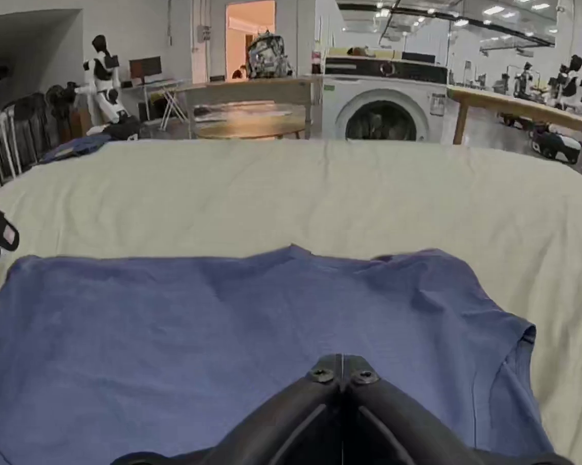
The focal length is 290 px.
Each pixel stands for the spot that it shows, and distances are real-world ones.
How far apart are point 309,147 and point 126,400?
686 mm

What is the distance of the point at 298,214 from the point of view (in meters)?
0.436

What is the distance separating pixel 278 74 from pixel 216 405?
5.219ft

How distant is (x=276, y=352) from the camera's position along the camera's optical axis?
24.0 centimetres

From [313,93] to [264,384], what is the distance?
57.30 inches

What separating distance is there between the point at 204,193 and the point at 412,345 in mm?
431

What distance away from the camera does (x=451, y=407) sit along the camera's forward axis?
0.558ft

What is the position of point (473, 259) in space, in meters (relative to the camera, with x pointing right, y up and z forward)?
(0.227, -0.035, 0.314)

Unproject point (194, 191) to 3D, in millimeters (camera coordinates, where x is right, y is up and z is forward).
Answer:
(-186, 77, 537)

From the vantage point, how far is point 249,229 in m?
0.408

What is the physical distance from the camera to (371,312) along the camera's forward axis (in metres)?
0.266

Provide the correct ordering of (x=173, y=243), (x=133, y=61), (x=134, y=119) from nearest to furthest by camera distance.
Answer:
(x=173, y=243) < (x=134, y=119) < (x=133, y=61)

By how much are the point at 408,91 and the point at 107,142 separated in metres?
1.316

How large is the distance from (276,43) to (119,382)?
165.8 cm

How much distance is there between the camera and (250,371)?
0.226m

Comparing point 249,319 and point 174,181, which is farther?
point 174,181

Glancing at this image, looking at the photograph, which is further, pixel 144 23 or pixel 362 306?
pixel 144 23

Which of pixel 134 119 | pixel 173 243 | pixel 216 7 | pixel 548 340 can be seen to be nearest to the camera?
pixel 548 340

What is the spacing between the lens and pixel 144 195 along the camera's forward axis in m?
0.534

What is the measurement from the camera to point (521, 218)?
386 mm

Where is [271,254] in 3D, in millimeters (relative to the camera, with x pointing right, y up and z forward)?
(-24, -26, 343)

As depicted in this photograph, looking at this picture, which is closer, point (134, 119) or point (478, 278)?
point (478, 278)

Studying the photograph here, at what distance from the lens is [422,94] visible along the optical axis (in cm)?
113.6
